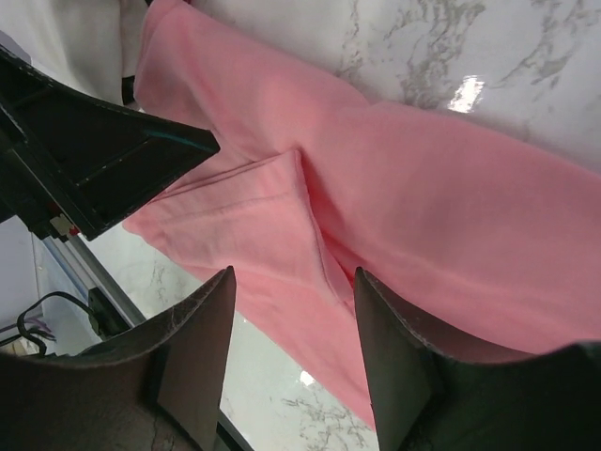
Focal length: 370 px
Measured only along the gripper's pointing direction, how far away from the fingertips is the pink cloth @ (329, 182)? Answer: 0.05 meters
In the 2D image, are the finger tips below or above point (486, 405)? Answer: above
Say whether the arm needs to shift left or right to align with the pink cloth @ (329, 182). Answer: right
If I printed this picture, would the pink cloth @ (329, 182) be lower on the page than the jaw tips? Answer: no
